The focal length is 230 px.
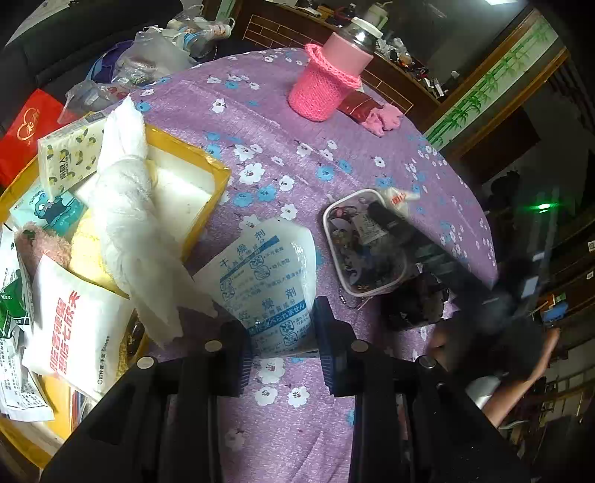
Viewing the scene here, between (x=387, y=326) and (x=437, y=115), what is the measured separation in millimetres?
1160

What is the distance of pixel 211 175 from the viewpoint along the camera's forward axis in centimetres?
18.0

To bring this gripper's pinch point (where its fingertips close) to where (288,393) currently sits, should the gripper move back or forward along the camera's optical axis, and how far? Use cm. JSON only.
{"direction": "forward", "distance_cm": 2.9}

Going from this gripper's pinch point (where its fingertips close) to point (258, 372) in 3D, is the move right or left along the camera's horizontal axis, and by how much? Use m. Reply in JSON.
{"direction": "left", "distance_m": 0.021}

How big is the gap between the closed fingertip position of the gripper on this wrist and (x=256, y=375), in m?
0.075

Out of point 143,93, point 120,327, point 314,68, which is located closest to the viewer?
point 120,327

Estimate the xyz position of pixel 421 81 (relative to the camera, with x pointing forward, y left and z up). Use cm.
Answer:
(77.3, -66.4, 79.7)

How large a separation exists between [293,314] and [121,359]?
103 mm

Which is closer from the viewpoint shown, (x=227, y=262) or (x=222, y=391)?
(x=222, y=391)

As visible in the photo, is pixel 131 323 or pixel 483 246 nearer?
pixel 131 323

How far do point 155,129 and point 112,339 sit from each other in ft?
0.541

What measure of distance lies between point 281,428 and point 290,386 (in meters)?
0.039

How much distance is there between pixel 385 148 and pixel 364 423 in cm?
44.5

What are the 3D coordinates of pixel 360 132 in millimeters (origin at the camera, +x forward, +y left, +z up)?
(369, -135, 203)

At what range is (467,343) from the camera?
0.292ft

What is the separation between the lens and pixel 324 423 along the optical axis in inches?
6.12

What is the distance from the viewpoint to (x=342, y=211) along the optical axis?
22.0cm

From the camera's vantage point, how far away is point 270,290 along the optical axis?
0.359 feet

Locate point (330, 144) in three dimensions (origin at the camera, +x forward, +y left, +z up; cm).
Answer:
(31.2, -6.6, 14.6)

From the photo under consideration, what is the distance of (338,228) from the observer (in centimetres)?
22.3

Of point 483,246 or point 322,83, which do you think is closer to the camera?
point 322,83

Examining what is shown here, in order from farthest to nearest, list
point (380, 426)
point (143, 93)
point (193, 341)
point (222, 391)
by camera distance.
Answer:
point (143, 93) → point (193, 341) → point (222, 391) → point (380, 426)

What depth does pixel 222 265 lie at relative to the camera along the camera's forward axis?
121mm

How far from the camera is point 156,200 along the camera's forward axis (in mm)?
175

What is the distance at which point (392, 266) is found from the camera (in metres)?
0.186

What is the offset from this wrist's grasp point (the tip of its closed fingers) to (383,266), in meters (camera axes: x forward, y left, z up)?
(0.062, -0.087, 0.015)

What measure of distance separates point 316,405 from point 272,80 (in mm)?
463
